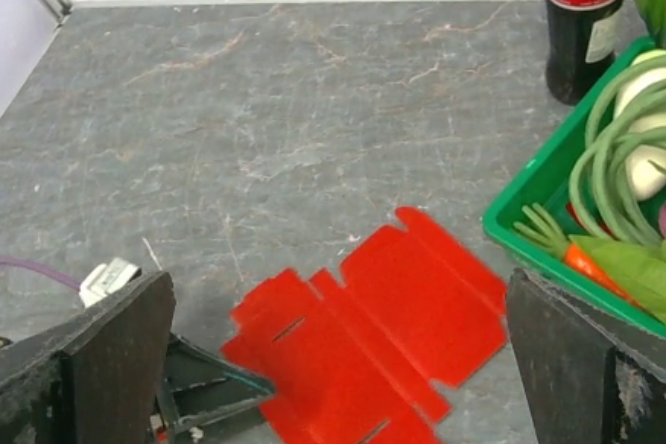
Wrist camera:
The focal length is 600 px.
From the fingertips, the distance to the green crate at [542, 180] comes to 0.391 meters.
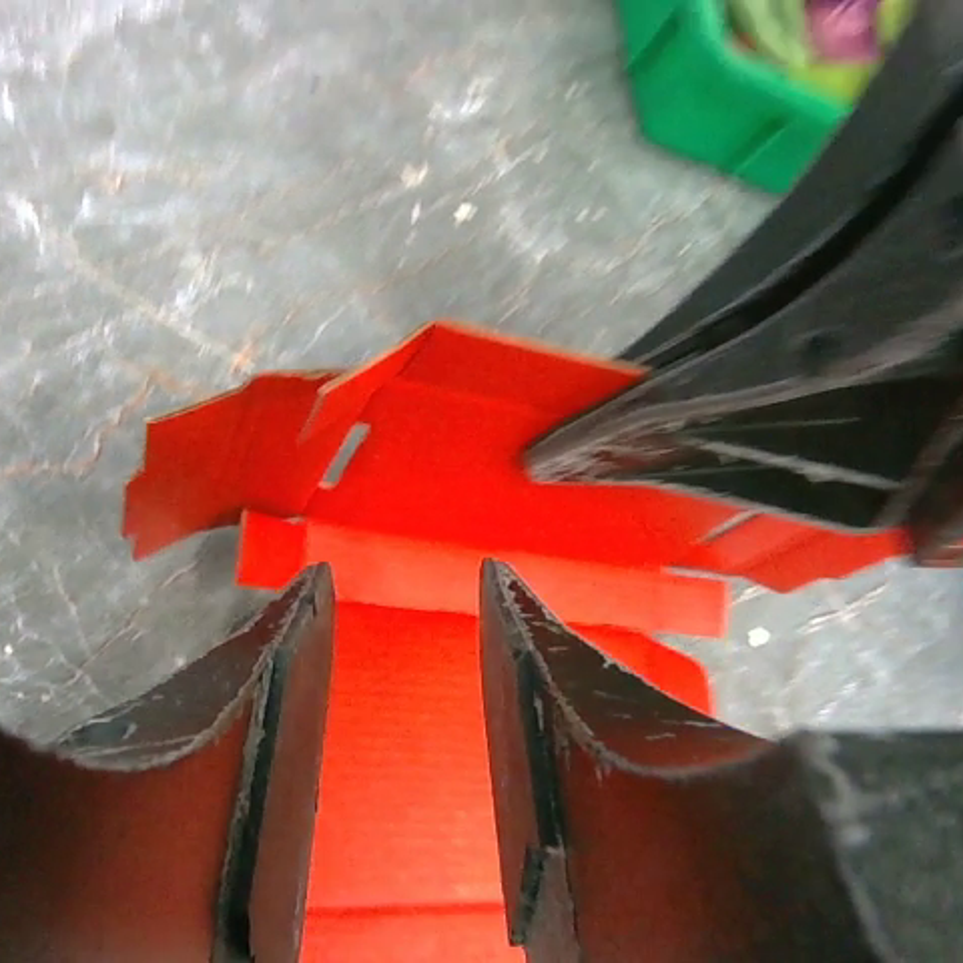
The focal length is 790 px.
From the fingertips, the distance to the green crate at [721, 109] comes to 0.322 meters.
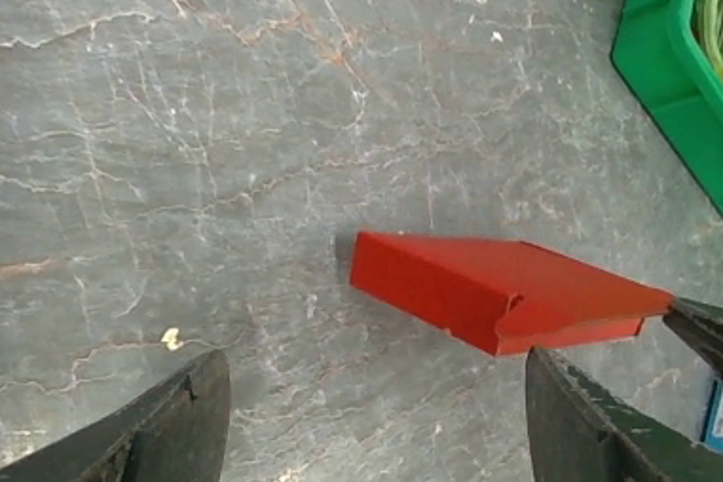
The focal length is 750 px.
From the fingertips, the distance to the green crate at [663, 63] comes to 0.443 meters.
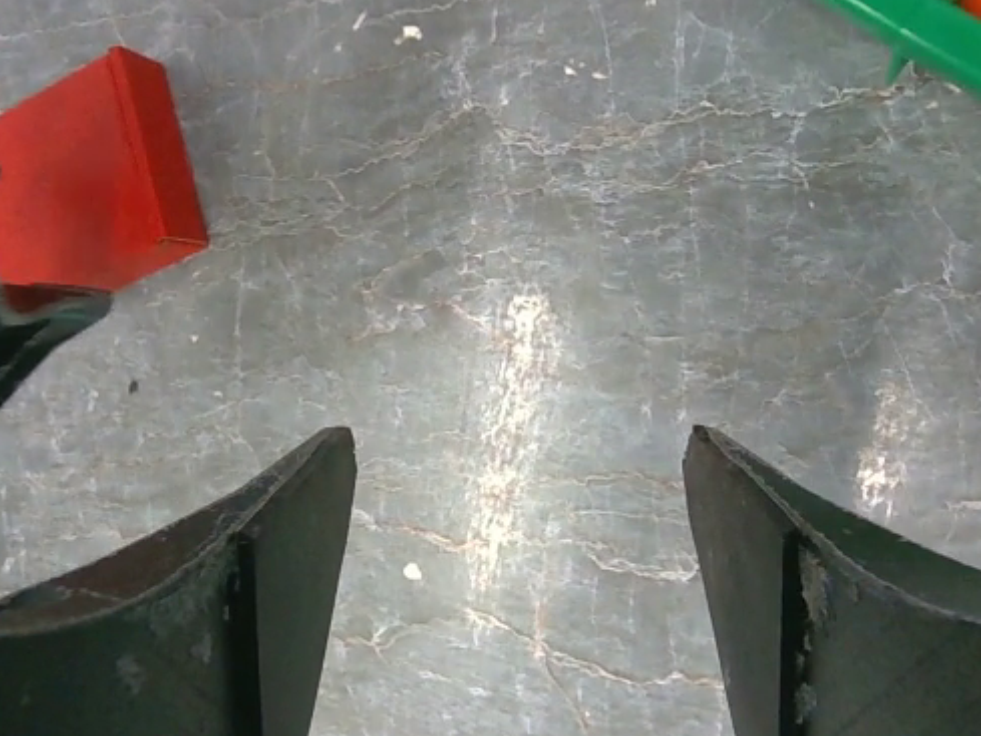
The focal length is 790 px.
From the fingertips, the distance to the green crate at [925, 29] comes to 0.132 meters.
